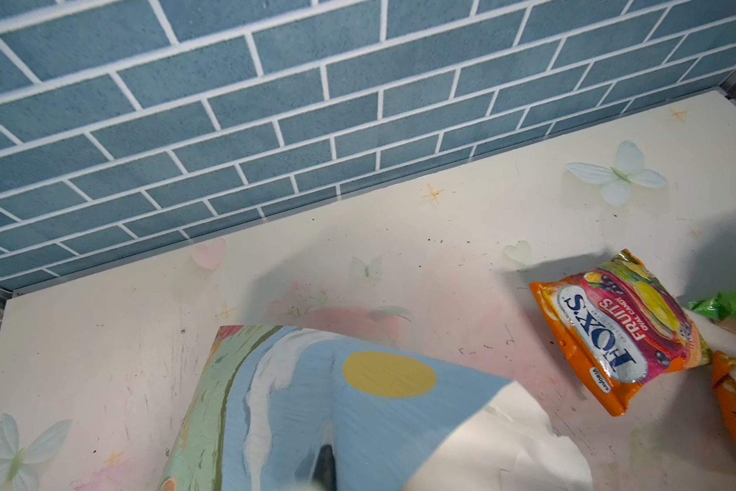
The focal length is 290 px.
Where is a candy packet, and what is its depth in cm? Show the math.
Location: (628, 336)
Endpoints: (565, 355), (668, 293)
Size in pixels = √((668 − 565)² + (355 − 293)²) = 120 px
Physical size ≈ 12.7 cm
Distance from the camera = focal length × physical size ÷ size in pixels = 290 × 12.7 ÷ 120 = 30.7 cm
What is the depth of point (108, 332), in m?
0.407
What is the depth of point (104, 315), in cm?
41.7
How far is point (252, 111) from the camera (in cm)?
32.3
